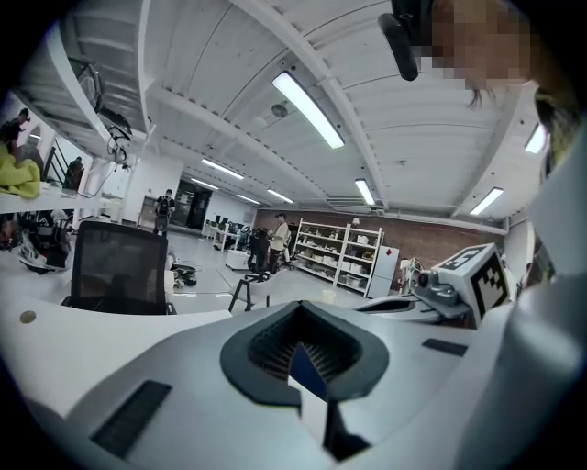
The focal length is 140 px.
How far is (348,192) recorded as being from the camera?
12.972 ft

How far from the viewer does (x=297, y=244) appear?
5.500 m

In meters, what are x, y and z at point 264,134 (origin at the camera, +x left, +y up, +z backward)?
(0.610, 1.937, -2.341)

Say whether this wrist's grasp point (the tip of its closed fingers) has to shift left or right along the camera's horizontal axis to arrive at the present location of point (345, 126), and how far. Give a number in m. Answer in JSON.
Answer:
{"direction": "right", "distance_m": 0.739}

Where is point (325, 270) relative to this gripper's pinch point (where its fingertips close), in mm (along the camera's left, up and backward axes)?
(-1019, -1242, -4588)

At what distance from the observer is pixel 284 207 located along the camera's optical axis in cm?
595.7

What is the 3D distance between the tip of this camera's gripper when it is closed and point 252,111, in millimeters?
2739

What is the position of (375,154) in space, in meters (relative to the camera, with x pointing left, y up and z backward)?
(-1.442, 1.426, -2.107)

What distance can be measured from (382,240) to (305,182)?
2.917 m

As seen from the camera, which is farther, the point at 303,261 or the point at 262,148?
the point at 303,261

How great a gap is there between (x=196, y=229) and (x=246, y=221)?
2.137 metres

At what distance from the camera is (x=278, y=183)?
4.671m

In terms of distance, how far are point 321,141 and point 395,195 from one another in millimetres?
2464

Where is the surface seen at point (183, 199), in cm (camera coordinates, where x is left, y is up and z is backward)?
(443.8, 134.0, -454.5)

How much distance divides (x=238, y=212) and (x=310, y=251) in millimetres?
3424

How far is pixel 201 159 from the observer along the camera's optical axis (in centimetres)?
348.5

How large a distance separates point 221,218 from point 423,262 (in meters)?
7.145

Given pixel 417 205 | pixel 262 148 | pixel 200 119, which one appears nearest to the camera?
pixel 200 119

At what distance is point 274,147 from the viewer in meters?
2.711

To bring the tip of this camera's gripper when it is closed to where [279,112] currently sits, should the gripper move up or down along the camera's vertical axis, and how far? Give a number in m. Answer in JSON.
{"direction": "up", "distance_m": 1.491}

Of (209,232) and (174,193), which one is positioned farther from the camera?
(209,232)

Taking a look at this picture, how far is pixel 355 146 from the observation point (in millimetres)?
2091

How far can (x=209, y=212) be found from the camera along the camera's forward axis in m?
4.929

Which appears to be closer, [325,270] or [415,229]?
[415,229]

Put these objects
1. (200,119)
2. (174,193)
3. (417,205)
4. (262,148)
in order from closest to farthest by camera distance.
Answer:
(200,119), (262,148), (417,205), (174,193)

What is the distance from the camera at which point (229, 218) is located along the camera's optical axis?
546.8 centimetres

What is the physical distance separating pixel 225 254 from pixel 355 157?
4.668 meters
